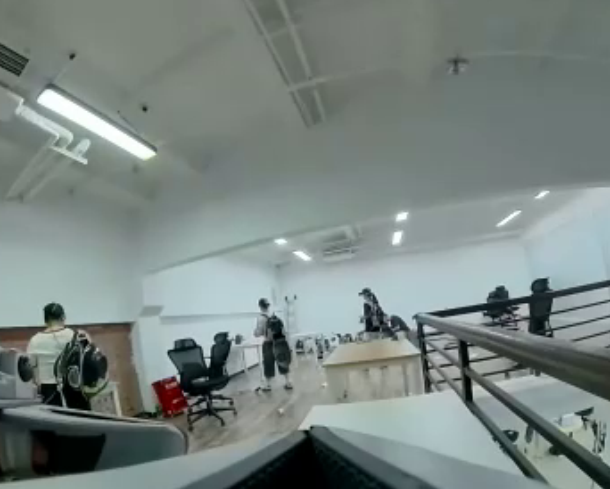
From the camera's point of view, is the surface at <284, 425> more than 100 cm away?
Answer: Yes
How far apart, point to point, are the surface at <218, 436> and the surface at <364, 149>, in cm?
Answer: 363
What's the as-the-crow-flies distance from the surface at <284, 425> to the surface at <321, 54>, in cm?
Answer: 389
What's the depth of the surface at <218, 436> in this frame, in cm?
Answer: 241
